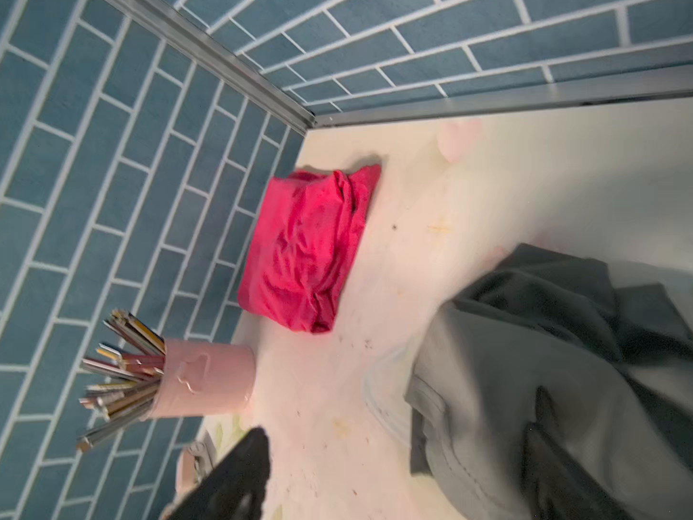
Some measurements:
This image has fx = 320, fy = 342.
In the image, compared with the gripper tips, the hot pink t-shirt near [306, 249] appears higher.
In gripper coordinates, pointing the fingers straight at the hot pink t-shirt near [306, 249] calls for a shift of 10 cm to the left and 9 cm down.
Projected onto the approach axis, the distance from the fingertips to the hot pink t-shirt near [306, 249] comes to 30 cm.
